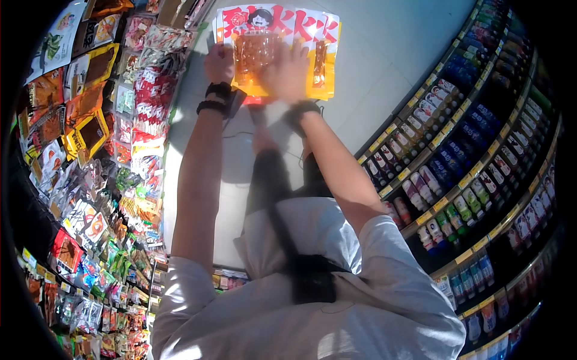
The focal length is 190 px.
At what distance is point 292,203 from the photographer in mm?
497

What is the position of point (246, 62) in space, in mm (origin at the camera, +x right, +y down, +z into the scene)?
(-104, -295, 387)

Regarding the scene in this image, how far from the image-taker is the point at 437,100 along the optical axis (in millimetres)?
803

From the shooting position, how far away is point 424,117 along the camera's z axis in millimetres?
905

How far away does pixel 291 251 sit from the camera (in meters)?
0.393

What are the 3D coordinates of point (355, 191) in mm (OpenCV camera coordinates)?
(104, 17, 273)

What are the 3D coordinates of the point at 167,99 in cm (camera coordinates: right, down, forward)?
(-60.1, -39.8, 70.4)

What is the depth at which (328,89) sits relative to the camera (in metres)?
0.462

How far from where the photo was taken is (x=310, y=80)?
1.432ft

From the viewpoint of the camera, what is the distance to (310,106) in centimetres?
32.0

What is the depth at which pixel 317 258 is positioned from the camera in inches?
15.05

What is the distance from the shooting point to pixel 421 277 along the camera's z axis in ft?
0.546
